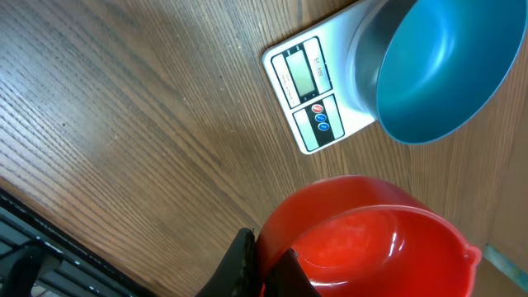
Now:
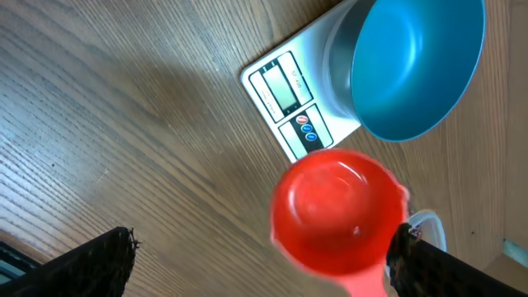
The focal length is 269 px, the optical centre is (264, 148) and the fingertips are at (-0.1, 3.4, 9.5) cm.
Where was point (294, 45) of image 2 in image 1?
[322, 31]
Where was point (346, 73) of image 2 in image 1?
[374, 68]
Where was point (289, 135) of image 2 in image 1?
[302, 122]
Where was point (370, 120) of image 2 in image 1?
[387, 118]
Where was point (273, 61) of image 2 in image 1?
[298, 45]
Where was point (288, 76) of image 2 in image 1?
[311, 62]
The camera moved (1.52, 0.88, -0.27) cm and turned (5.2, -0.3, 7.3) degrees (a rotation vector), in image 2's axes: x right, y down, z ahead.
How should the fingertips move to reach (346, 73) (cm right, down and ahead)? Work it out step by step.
Same point in image 1: (374, 68)
Lens distortion: small
Without the rotation = (374, 68) rotated by (-5.2, 0.3, -7.3) degrees = (364, 81)
Disparity in x = 364 - 346 = 18 px
Pixels from centre = 364 - 264 = 100 px
Depth = (focal length * move right - pixels from centre * move ahead) / disparity = (269 * 1.52 - 100 * (-0.27)) / 18 = (408.88 - (-27)) / 18 = 435.88 / 18 = 24.2 cm
Right of the camera ≈ 7.3 cm
Down from the camera ≈ -6.9 cm
From the fingertips = (right, down, depth) - fingertips = (7.3, -6.9, 24.2) - (-0.1, 3.4, 9.5) = (7.4, -10.3, 14.7) cm
Between the fingers? no
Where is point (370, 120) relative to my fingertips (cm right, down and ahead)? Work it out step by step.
Same point in image 1: (387, 118)
Lens distortion: small
Without the rotation = (387, 118) rotated by (-5.2, 0.3, -7.3) degrees = (384, 127)
Disparity in x = 384 - 370 = 14 px
Pixels from centre = 384 - 264 = 120 px
Depth = (focal length * move right - pixels from centre * move ahead) / disparity = (269 * 1.52 - 120 * (-0.27)) / 14 = (408.88 - (-32.4)) / 14 = 441.28 / 14 = 31.5 cm
Right of the camera = (x - centre x) * depth / focal length = (370 - 264) * 31.5 / 269 = 12.4 cm
Down from the camera = (y - centre y) * depth / focal length = (120 - 148) * 31.5 / 269 = -3.3 cm
From the fingertips = (right, down, depth) - fingertips = (12.4, -3.3, 31.5) - (-0.1, 3.4, 9.5) = (12.5, -6.7, 22.0) cm
Between the fingers? no
